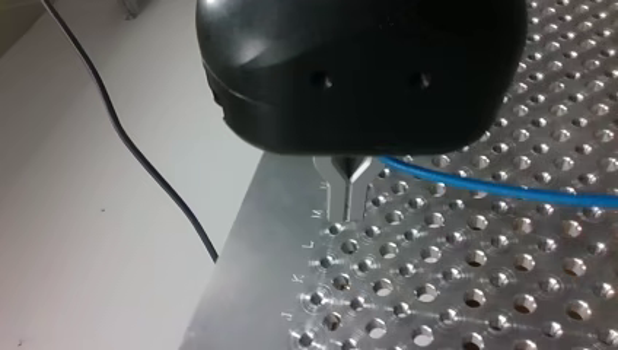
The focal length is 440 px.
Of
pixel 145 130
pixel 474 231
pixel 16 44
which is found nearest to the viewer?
pixel 474 231

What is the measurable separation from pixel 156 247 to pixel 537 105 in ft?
3.530

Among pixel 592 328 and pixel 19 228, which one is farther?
pixel 19 228

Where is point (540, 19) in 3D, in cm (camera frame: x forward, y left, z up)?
(30.3, -15.4, 11.5)

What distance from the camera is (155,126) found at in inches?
59.45

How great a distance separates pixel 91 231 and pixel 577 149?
1.296 m

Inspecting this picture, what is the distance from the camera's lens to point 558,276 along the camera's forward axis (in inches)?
7.60

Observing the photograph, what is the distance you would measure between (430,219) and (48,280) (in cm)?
124.8

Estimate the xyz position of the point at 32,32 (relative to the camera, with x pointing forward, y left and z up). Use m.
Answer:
(2.294, 1.457, 0.808)

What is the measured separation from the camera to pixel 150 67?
5.795 feet

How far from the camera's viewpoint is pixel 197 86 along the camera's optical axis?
5.277 ft

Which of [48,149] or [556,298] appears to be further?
[48,149]

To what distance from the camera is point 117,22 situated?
82.76 inches

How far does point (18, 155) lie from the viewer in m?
1.603

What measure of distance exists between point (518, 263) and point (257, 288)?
0.126 metres

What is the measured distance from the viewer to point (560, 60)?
274 millimetres

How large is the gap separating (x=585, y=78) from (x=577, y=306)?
0.476 feet

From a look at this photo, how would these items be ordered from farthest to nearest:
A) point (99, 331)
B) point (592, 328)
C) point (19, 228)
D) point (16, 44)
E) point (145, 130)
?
point (16, 44)
point (145, 130)
point (19, 228)
point (99, 331)
point (592, 328)

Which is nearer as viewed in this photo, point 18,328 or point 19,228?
point 18,328

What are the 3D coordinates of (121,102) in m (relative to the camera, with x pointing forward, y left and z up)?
(1.653, 0.715, 0.320)

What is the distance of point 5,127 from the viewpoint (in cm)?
175.8

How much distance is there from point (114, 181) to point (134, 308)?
18.85 inches

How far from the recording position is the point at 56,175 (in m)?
1.469
